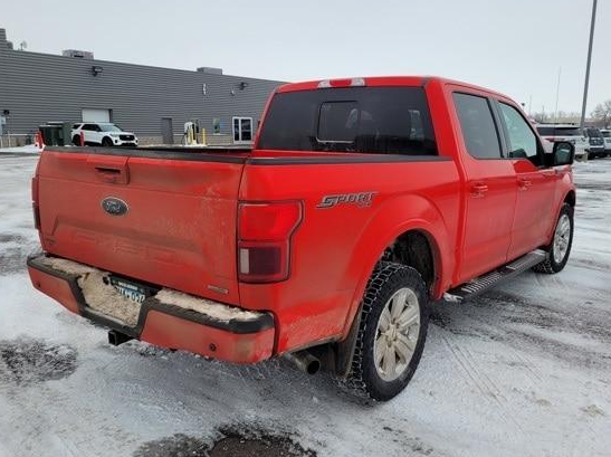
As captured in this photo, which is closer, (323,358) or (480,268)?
(323,358)

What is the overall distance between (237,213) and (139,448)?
139cm

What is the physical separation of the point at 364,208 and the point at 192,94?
1719 inches

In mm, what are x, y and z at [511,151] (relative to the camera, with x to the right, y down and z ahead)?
(1806, -677, 4632)

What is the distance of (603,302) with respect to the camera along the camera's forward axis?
16.8ft

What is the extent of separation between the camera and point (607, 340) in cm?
419

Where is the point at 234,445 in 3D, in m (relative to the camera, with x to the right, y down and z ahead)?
(-0.38, 1.15, 2.78)

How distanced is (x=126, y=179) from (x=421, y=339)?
208cm

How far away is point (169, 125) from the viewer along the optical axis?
43.0 m

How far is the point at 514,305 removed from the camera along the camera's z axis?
16.5 ft

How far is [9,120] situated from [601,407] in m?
36.9

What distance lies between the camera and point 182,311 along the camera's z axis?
2531 mm

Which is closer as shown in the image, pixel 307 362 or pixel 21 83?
pixel 307 362

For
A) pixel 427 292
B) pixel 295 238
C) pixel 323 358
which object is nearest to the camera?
pixel 295 238

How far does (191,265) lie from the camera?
260 centimetres

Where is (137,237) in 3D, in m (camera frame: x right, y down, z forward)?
(-0.90, 0.05, 2.85)

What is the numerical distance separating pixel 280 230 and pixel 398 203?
96 centimetres

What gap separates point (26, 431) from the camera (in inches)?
113

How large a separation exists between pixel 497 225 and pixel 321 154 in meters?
1.55

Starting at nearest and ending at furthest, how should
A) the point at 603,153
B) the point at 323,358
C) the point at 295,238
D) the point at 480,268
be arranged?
the point at 295,238 → the point at 323,358 → the point at 480,268 → the point at 603,153

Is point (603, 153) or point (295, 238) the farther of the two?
point (603, 153)

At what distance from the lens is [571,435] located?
289 cm

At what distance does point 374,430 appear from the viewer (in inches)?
116
